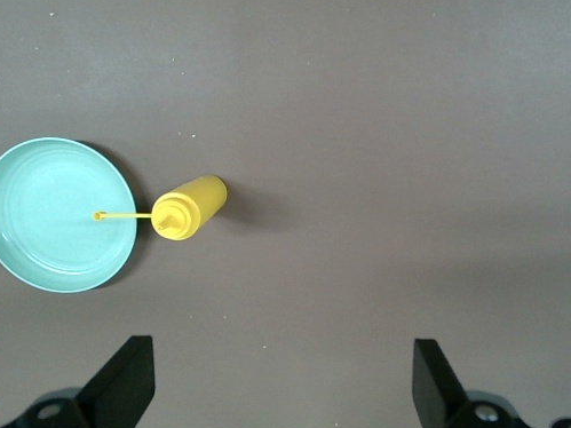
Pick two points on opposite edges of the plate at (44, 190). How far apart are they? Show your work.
True span ≈ 19.6 cm
Edges: (57, 139), (57, 291)
Span in the image = 291 - 139 = 152 px
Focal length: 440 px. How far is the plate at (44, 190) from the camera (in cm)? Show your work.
Depth = focal length · true span / span in the image = 440 · 19.6 / 152 = 56.7 cm
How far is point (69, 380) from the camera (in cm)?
61.0
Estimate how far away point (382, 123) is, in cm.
54.7
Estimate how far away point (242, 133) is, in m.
0.553
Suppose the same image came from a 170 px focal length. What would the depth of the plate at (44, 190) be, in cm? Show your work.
Depth = focal length · true span / span in the image = 170 · 19.6 / 152 = 21.9 cm
